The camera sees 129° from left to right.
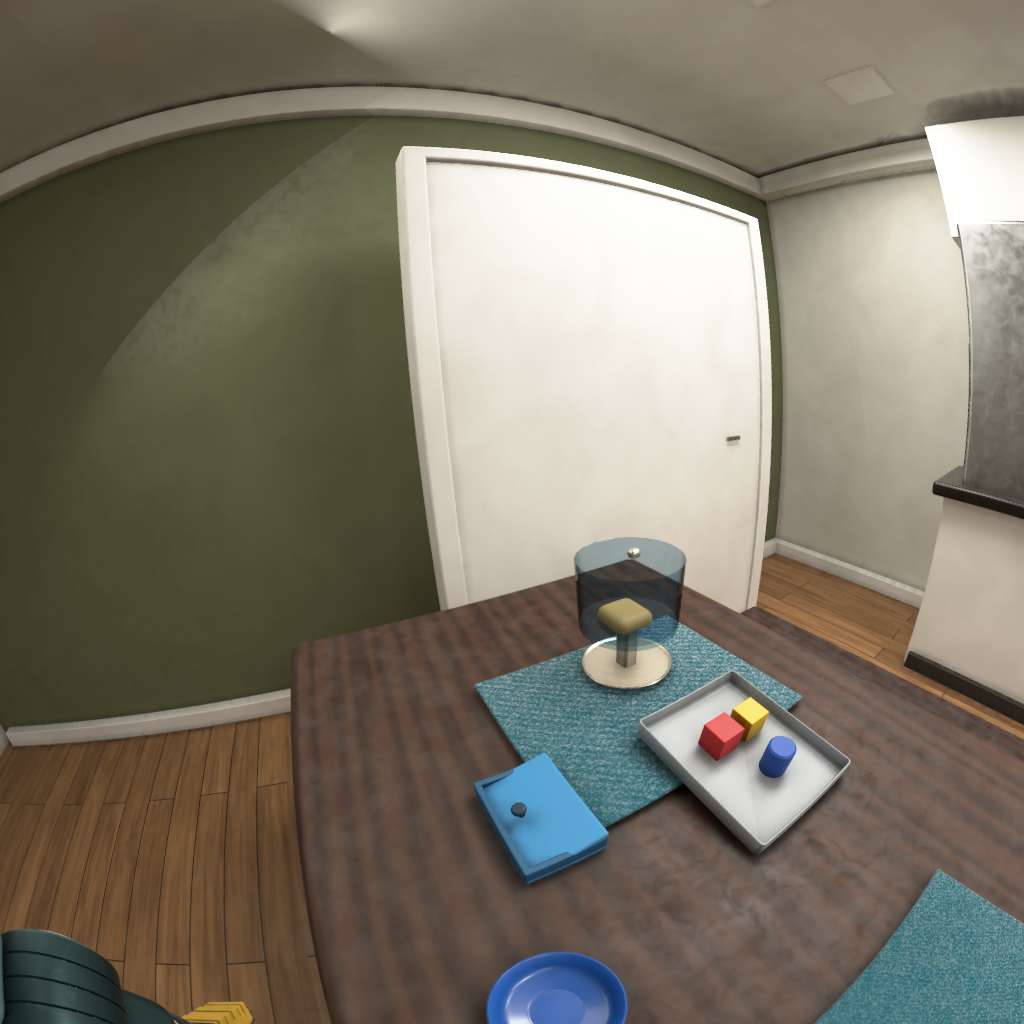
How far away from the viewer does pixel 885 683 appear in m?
0.935

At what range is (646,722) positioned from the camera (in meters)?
0.612

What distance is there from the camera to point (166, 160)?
107.0 centimetres

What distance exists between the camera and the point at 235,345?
1.444 metres

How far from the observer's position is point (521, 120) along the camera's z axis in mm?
1578

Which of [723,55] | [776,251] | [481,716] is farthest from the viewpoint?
[776,251]

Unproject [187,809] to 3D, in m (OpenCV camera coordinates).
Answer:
(-1.242, 1.139, 1.156)

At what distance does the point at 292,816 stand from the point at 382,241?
2222mm

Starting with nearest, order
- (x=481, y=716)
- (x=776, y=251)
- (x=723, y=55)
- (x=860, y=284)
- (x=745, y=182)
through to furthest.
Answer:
(x=481, y=716) < (x=723, y=55) < (x=860, y=284) < (x=745, y=182) < (x=776, y=251)

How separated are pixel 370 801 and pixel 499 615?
1.898 feet

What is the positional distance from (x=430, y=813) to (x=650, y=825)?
0.297 meters

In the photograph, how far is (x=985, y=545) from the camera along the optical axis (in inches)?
45.47

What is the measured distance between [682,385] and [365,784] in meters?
1.776

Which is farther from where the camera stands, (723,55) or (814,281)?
(814,281)

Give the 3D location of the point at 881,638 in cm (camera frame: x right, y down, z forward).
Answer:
(197.8, 67.7, 179.9)

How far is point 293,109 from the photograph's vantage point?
1.188m

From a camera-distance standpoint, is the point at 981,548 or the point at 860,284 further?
the point at 860,284

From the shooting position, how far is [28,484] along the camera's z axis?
44.49 inches

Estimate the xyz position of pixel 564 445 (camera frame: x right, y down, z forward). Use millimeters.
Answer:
(186, -236, 1592)

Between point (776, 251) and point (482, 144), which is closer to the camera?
point (482, 144)

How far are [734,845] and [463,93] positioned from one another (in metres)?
2.585

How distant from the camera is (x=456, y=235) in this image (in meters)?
1.258

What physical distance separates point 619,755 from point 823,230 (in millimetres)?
3223
